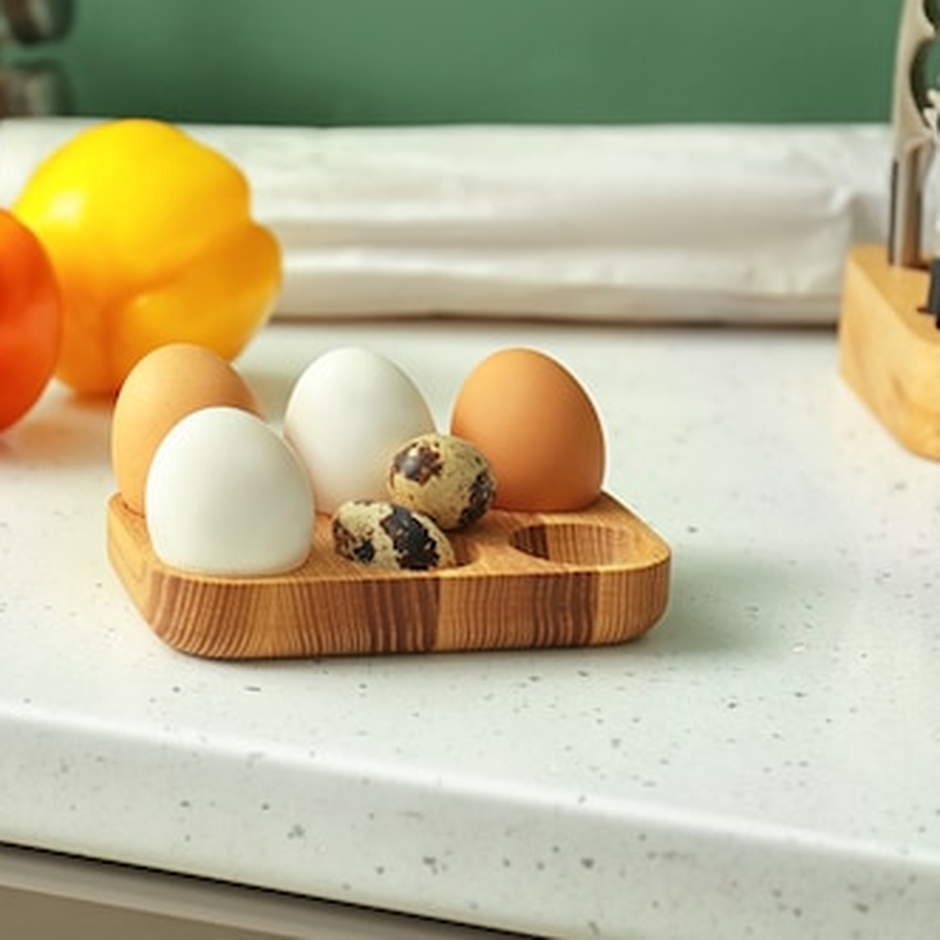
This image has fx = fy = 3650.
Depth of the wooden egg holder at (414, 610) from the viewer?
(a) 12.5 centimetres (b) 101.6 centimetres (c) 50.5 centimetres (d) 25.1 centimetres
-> (b) 101.6 centimetres
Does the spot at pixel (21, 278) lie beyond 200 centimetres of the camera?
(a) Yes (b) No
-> (b) No
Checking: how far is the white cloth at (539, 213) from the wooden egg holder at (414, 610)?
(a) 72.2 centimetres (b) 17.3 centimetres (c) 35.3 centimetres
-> (c) 35.3 centimetres
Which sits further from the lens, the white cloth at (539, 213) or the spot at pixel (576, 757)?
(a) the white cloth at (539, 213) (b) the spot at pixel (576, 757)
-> (a) the white cloth at (539, 213)
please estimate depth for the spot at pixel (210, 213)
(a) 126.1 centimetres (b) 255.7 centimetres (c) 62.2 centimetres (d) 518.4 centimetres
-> (a) 126.1 centimetres
